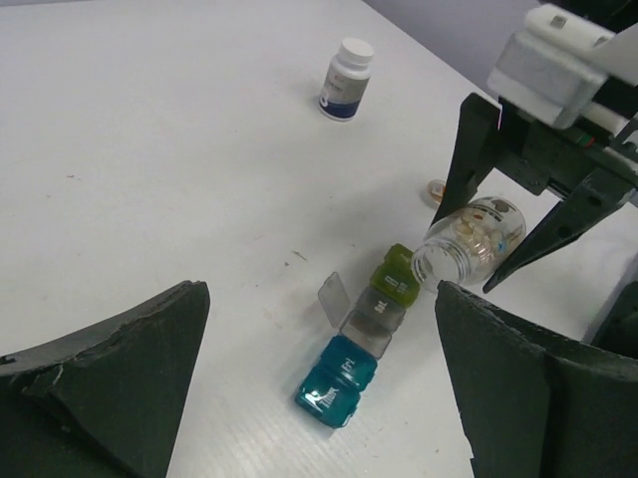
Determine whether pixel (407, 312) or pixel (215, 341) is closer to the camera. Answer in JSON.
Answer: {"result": "pixel (215, 341)"}
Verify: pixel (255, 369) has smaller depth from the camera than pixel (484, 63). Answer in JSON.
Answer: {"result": true}
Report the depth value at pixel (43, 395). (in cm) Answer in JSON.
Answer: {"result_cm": 6.4}
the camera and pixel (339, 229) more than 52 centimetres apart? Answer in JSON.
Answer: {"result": false}
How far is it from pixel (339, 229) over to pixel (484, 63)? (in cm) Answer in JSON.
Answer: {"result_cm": 48.9}
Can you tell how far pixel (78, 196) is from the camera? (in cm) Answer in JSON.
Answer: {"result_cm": 33.5}
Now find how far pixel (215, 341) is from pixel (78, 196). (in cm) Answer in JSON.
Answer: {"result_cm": 17.9}
